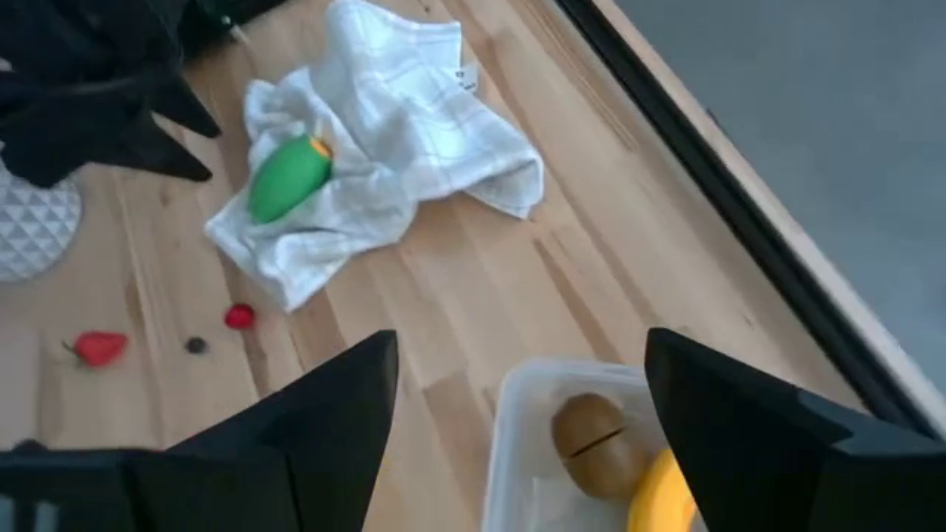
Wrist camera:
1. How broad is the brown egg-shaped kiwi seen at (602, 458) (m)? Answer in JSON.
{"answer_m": 0.046}
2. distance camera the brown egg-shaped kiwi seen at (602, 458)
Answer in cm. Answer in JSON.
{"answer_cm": 30.4}
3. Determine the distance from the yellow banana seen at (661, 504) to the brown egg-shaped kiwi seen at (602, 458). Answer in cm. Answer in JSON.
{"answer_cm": 4.5}
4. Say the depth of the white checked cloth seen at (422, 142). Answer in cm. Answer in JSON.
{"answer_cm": 37.4}
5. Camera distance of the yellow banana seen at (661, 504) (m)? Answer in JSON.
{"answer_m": 0.297}
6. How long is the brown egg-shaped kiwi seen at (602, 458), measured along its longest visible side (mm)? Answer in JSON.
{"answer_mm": 78}
